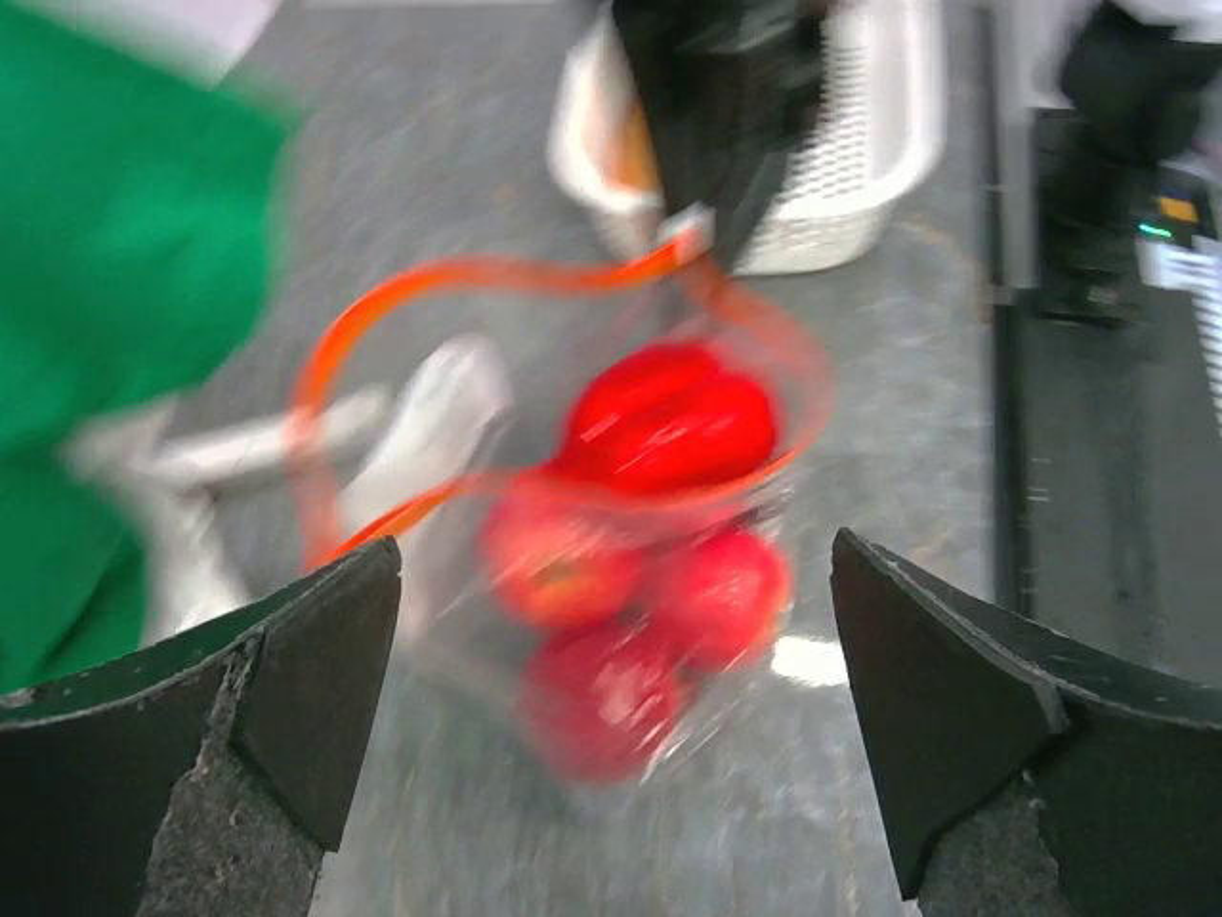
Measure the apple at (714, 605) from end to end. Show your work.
Real span ≈ 6.8 cm
Edge pixels: (691, 663), (744, 530)
Span in pixels = √((744 − 691)² + (663 − 530)²) = 143 px
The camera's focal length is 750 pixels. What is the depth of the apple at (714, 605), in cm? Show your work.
Depth = focal length × real span / span in pixels = 750 × 6.8 / 143 = 35.7 cm
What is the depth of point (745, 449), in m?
0.276
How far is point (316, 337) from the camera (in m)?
0.561
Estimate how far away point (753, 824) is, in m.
0.372
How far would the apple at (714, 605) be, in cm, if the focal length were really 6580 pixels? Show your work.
Depth = focal length × real span / span in pixels = 6580 × 6.8 / 143 = 312.9 cm
